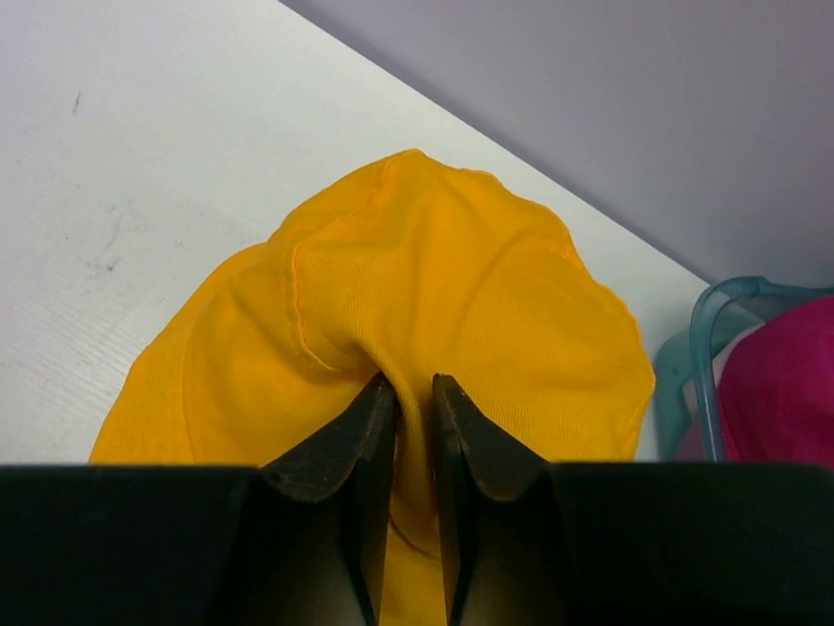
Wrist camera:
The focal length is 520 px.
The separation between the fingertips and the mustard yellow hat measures 33 mm.
